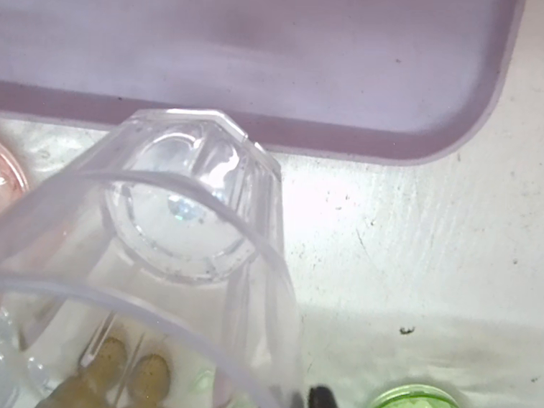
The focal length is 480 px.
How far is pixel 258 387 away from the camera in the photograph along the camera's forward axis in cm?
9.1

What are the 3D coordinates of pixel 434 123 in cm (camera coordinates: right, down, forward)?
(6.4, -3.0, 18.6)

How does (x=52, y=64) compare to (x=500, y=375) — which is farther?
(x=500, y=375)

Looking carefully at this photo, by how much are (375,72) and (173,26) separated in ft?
0.26

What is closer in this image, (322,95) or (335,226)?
(322,95)

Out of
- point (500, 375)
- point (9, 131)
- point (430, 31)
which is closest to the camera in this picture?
point (430, 31)

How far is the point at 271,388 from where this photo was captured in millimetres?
90

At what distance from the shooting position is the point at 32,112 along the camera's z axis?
0.607 feet

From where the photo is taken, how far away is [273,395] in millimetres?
90

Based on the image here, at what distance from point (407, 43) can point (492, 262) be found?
0.340 feet

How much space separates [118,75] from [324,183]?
9.2 cm

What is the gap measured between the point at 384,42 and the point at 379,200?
0.210 feet

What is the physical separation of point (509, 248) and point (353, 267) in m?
0.07

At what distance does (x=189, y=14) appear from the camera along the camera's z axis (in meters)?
0.17

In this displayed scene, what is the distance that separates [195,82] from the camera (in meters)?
0.18

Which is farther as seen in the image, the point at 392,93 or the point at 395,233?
the point at 395,233

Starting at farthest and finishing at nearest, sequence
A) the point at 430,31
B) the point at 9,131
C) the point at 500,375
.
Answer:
the point at 500,375
the point at 9,131
the point at 430,31

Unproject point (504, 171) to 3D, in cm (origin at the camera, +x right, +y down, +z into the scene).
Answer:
(9.7, -1.3, 19.8)

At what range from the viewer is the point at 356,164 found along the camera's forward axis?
0.20 meters

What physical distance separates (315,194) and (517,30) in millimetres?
98

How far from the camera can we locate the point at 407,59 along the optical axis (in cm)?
17.7

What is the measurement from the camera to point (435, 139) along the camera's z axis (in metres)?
0.18

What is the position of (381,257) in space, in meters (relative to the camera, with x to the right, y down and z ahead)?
(0.049, 0.021, 0.219)
